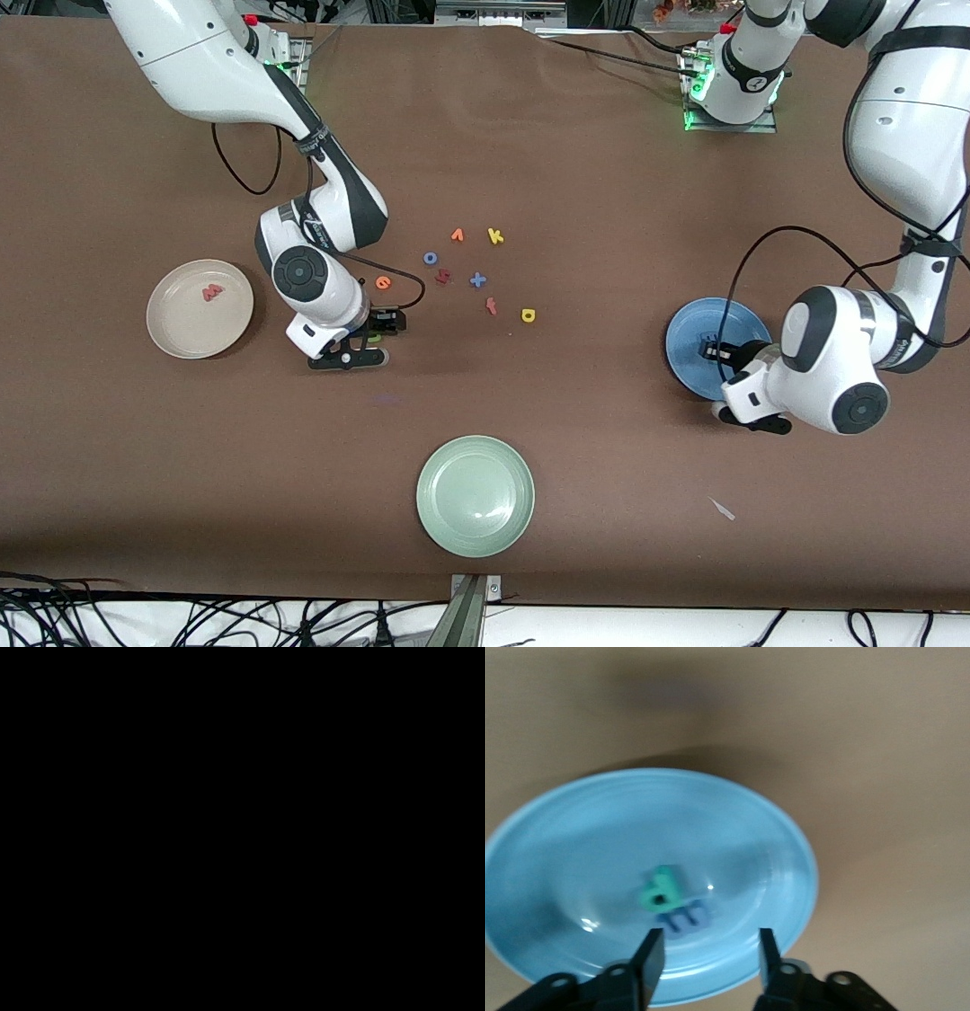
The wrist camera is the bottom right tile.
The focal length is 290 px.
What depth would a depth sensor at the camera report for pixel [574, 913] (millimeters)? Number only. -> 189
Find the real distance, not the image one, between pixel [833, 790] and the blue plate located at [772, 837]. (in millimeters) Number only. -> 52
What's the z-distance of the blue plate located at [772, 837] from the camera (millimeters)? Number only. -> 178
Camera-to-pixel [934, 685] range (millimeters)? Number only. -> 166
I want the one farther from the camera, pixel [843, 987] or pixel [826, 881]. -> pixel [826, 881]
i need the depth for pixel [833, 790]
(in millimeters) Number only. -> 188
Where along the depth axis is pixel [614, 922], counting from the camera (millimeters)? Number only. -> 200
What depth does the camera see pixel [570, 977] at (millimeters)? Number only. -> 108
